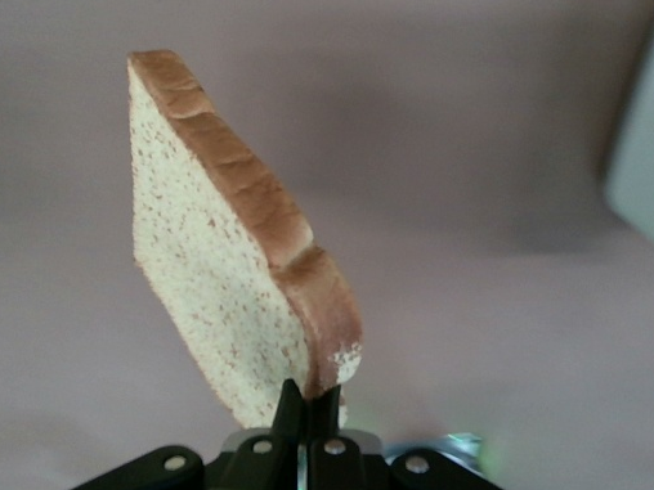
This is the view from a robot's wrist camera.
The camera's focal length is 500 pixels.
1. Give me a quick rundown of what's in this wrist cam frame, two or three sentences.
A black gripper at the bottom edge is pinching a slice of bread by one corner, with the bread tilted up toward the upper left. Behind it is a plain, blurry surface with soft shadows. A pale, smooth-looking object is partly in view at the right edge, and something shiny with a greenish glint shows behind the gripper.
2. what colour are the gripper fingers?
The gripper fingers are black.
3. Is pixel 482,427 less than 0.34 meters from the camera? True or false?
False.
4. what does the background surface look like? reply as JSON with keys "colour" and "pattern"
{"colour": "greyish mauve", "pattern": "plain"}
